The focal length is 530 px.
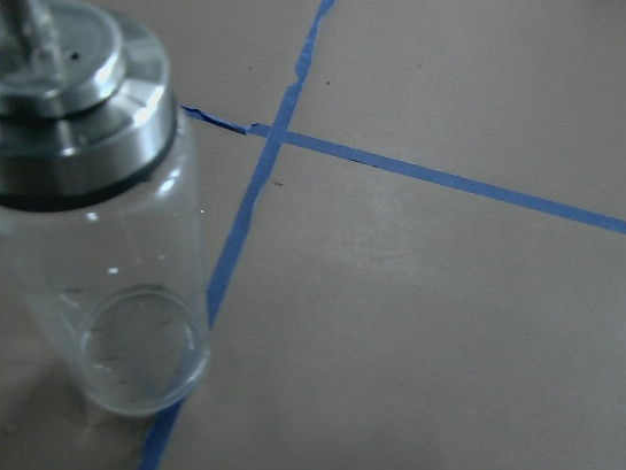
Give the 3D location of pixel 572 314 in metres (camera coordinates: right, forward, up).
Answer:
(0.143, 0.297, -0.044)

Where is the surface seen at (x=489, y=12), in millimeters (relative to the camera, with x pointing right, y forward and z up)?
(147, 438, 185)

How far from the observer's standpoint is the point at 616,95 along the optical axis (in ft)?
1.326

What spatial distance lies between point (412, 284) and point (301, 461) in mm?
109

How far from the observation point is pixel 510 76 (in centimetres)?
39.8

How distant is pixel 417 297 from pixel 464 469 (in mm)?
85

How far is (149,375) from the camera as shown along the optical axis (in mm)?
207

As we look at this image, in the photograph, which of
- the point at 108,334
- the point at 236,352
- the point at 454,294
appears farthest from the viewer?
the point at 454,294

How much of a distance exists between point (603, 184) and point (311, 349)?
230 millimetres

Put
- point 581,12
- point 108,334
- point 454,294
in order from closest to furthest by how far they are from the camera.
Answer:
1. point 108,334
2. point 454,294
3. point 581,12

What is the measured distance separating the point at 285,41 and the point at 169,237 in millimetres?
265

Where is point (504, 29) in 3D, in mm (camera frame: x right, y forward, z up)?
(155, 429, 167)

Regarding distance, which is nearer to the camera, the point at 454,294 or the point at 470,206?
the point at 454,294

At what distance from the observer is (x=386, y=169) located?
0.332m

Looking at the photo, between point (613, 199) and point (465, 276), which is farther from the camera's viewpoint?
point (613, 199)

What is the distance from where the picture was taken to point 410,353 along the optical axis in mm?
271

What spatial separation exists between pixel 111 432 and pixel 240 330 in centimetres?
7.2

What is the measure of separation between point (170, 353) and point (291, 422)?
0.238 ft

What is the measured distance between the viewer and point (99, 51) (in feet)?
0.388

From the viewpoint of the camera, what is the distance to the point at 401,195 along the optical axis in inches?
12.72

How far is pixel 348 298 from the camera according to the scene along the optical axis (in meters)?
0.282

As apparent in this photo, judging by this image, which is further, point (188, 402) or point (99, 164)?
point (188, 402)

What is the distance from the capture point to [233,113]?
339 mm
